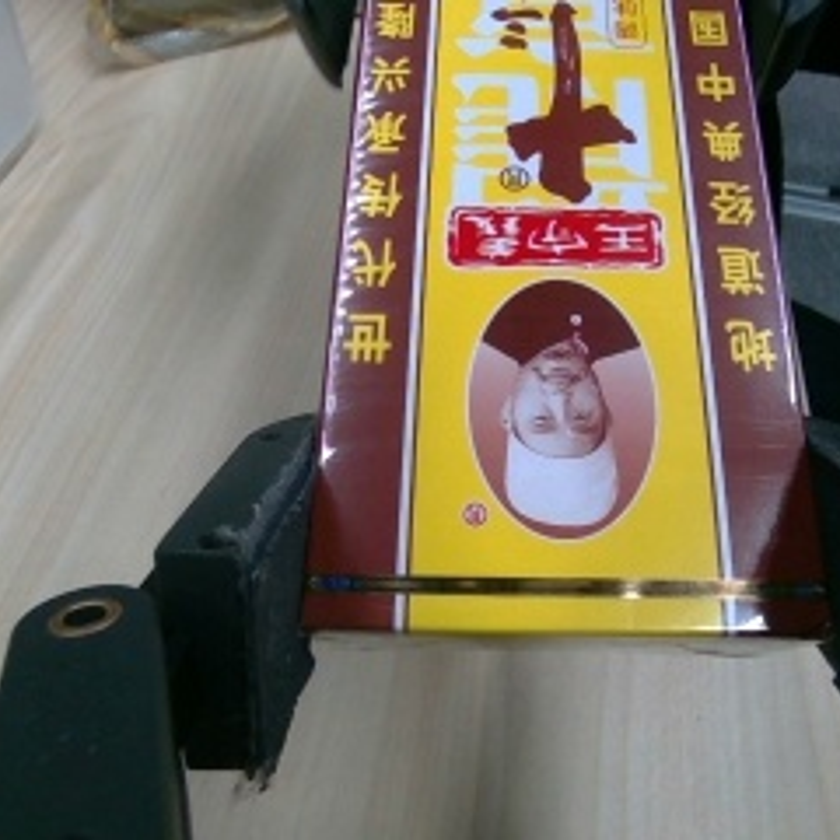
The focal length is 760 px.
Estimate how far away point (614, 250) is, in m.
0.099
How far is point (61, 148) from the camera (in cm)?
26.3
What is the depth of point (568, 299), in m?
0.096
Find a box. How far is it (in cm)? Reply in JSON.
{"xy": [565, 481], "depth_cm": 8.8}
